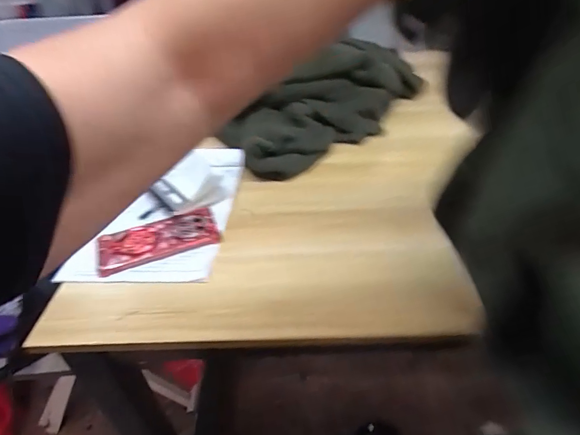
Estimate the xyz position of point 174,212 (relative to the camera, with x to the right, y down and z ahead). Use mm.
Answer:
(-174, -8, 591)

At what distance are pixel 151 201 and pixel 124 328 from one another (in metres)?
0.232

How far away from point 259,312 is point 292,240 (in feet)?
0.420

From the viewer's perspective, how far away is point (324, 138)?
2.409ft

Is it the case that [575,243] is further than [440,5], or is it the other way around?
[440,5]

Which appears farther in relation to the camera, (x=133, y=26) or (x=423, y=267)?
(x=423, y=267)

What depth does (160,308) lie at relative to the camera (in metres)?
0.477

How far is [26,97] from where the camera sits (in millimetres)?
167

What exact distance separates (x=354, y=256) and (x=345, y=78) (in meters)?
0.401

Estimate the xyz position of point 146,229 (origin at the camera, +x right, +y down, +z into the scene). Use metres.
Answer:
(-0.209, 0.018, 0.574)

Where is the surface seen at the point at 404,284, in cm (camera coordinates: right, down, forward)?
(14.4, 8.4, 47.9)

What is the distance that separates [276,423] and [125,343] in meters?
0.761

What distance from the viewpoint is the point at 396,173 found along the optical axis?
0.671 metres

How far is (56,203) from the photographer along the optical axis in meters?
0.188

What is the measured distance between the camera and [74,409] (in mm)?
1101

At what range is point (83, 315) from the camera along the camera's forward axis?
473 mm

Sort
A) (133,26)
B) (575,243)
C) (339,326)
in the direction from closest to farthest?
(133,26) < (575,243) < (339,326)

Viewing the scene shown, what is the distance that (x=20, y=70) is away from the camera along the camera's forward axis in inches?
6.61

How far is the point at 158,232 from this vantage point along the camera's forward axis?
1.860ft

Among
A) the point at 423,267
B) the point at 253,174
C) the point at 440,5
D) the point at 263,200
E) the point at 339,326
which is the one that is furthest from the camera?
the point at 253,174

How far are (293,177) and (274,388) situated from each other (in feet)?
2.352

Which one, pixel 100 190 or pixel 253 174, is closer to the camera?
pixel 100 190

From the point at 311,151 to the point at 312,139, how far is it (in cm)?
2.5
